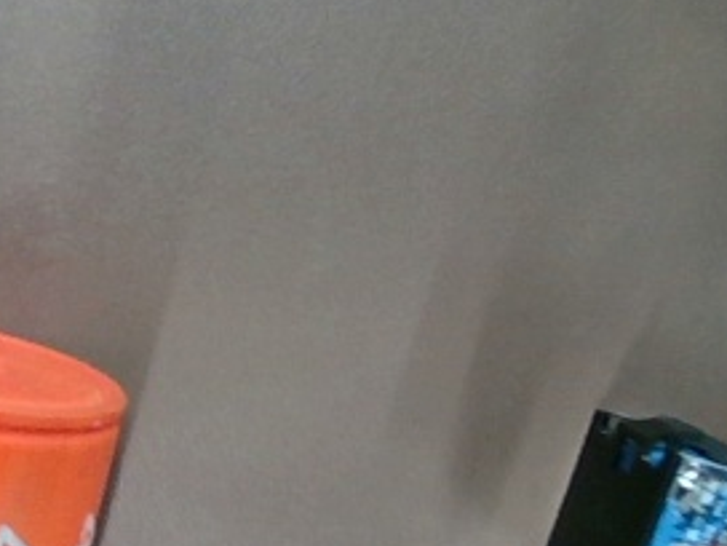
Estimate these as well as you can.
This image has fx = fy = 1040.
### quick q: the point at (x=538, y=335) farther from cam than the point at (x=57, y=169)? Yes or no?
Yes.

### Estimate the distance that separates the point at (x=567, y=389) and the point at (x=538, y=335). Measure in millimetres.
12 mm.

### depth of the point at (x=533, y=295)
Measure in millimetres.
188 mm.

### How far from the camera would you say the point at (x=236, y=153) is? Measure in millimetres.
170 mm.

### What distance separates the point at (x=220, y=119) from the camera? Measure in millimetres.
168 mm.

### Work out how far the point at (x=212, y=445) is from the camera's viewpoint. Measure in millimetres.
175 mm.

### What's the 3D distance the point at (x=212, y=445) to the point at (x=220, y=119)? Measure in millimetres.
55 mm.

